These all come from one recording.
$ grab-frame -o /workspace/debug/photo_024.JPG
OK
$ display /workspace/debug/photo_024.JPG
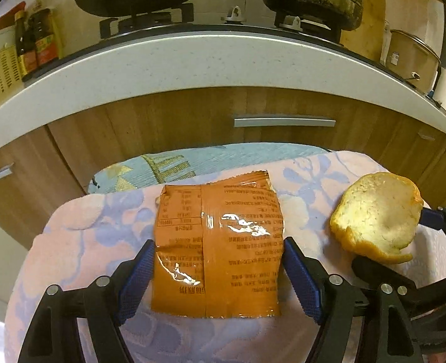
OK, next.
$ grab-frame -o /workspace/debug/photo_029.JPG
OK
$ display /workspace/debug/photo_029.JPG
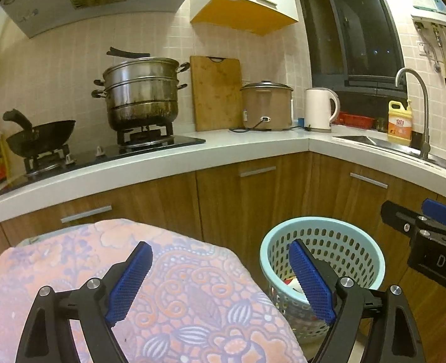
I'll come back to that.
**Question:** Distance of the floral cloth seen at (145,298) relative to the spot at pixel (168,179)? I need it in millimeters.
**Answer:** 309 millimeters

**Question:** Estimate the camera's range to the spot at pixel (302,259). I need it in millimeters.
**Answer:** 91 millimeters

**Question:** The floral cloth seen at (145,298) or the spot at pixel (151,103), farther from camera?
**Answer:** The spot at pixel (151,103)

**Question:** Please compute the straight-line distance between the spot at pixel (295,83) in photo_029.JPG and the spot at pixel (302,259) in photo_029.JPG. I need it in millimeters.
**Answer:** 1256 millimeters

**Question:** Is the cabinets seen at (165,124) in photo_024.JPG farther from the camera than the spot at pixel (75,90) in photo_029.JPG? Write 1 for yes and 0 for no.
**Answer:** 0

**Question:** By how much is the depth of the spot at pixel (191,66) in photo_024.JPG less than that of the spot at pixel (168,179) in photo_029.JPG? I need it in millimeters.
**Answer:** 313 millimeters

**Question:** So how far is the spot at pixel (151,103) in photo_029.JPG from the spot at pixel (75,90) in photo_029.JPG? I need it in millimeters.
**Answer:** 530 millimeters

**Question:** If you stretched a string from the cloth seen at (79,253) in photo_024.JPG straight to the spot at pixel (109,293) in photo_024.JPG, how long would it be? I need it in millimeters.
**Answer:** 67 millimeters

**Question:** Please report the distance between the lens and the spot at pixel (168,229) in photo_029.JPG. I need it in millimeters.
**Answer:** 498 millimeters

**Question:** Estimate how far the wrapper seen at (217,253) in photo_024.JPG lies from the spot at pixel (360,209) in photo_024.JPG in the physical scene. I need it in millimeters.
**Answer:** 113 millimeters

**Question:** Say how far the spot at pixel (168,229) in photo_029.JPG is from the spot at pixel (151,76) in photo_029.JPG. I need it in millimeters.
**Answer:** 487 millimeters

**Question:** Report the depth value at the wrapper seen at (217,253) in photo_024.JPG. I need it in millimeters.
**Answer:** 101 millimeters

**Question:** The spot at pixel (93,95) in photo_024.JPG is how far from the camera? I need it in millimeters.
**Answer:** 141 millimeters

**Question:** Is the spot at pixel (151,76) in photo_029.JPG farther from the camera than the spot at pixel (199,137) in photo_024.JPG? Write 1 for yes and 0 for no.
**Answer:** 1

